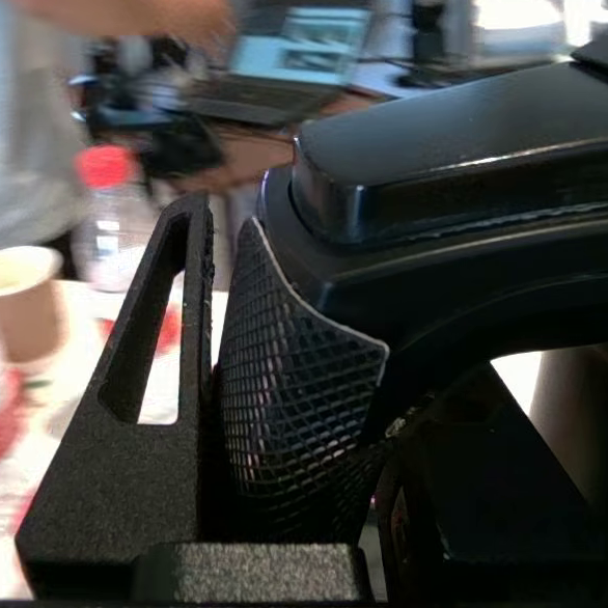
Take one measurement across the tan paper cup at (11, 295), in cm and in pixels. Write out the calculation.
True size ≈ 10.2 cm
Endpoints: (11, 248), (13, 362)
Size in pixels = √((13 − 11)² + (362 − 248)²) = 114 px
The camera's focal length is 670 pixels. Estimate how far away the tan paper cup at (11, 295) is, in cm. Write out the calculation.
Depth = focal length × true size ÷ size in pixels = 670 × 10.2 ÷ 114 = 59.9 cm
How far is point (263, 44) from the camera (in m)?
1.499
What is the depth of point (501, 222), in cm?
6.8
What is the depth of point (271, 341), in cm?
7.6
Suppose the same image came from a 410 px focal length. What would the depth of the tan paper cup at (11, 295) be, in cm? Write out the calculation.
Depth = focal length × true size ÷ size in pixels = 410 × 10.2 ÷ 114 = 36.7 cm
